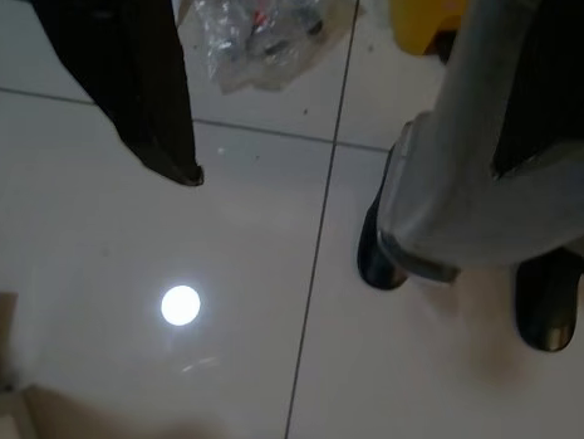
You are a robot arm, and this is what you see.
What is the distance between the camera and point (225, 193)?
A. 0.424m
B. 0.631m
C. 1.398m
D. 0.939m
B
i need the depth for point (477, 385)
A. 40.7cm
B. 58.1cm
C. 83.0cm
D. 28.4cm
B
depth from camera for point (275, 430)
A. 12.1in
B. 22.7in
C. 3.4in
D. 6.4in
B
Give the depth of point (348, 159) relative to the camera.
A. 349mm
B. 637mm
B
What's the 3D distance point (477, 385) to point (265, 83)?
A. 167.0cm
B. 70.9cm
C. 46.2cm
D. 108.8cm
C
